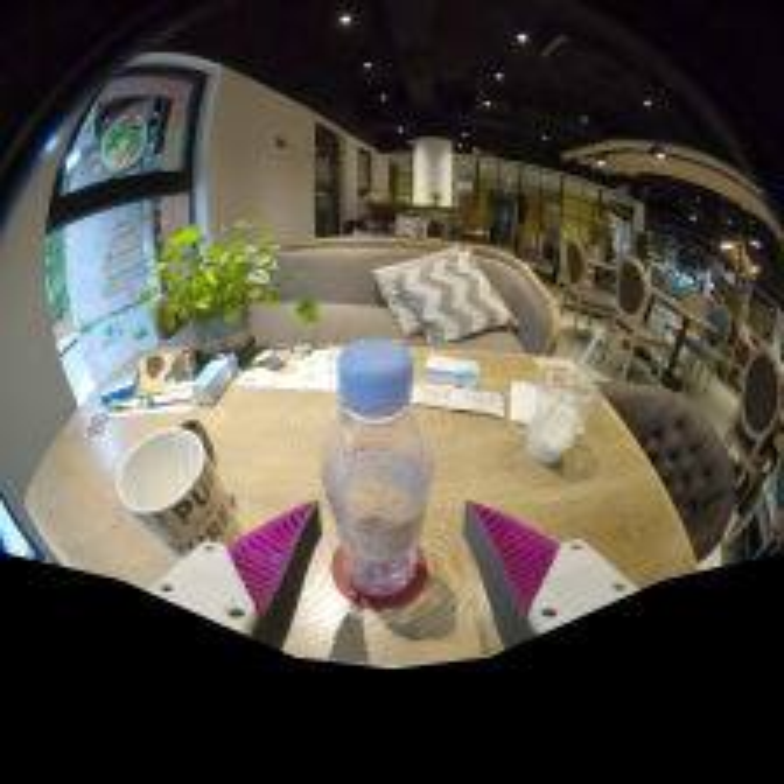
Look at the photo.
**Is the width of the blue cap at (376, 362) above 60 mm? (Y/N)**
N

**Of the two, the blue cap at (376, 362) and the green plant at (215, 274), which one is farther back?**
green plant

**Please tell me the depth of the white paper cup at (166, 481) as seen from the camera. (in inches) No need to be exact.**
8

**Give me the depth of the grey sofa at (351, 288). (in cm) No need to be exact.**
145

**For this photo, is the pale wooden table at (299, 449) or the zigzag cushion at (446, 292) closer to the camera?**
pale wooden table

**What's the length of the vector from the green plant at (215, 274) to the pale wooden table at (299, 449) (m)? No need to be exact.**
0.36

